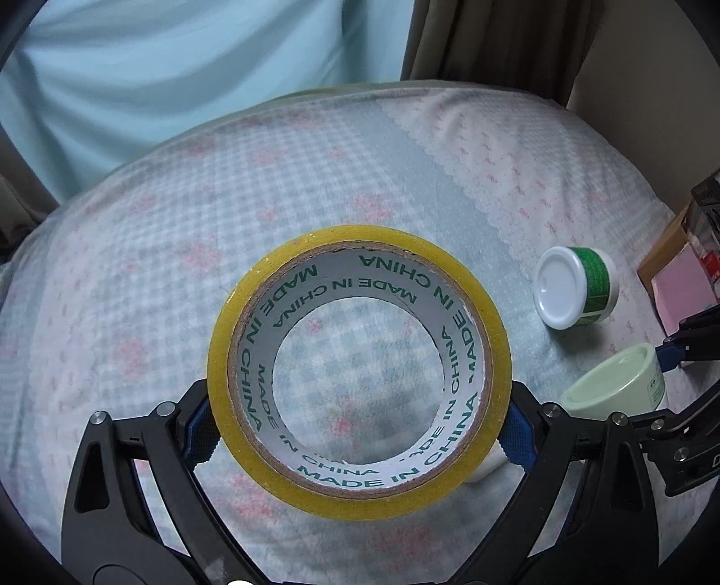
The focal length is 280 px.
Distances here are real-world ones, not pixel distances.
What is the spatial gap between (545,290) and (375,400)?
164mm

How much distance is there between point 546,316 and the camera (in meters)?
0.19

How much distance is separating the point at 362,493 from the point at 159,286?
0.795 ft

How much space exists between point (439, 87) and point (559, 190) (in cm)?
29.2

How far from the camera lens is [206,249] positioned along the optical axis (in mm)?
234

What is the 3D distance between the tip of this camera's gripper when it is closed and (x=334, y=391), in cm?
5.8

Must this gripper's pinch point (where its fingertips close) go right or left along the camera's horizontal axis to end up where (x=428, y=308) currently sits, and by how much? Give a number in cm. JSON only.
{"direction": "right", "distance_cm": 2.6}

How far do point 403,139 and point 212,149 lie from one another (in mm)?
274

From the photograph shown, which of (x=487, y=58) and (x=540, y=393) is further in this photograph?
(x=487, y=58)

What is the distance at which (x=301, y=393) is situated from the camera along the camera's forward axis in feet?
0.55

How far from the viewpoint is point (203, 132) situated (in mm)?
336

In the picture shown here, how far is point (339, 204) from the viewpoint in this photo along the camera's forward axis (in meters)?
0.27

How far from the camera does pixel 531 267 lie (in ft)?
0.77

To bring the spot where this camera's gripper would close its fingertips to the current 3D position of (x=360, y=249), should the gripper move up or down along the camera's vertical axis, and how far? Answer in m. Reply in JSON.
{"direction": "up", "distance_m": 0.045}

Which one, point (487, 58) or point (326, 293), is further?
point (487, 58)

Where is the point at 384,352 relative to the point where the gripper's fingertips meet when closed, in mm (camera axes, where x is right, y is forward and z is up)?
(19, 57, -16)

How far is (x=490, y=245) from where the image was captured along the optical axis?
24.6 cm

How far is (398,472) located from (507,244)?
242mm

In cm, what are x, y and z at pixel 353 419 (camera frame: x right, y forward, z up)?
(-0.3, 16.1, -9.0)

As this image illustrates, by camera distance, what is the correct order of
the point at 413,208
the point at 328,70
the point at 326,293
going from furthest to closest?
the point at 328,70 → the point at 413,208 → the point at 326,293

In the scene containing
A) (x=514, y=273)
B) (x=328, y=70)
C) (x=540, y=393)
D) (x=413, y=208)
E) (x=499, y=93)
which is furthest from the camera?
(x=328, y=70)

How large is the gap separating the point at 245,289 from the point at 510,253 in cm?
24.4

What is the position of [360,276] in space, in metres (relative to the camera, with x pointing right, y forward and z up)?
(0.001, 0.099, 0.001)

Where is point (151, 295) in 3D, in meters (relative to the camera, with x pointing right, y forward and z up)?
(-0.192, 0.203, -0.015)

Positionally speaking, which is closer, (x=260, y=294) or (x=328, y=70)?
(x=260, y=294)

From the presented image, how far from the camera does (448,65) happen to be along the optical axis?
19.36 inches

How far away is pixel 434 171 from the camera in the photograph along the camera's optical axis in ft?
1.01
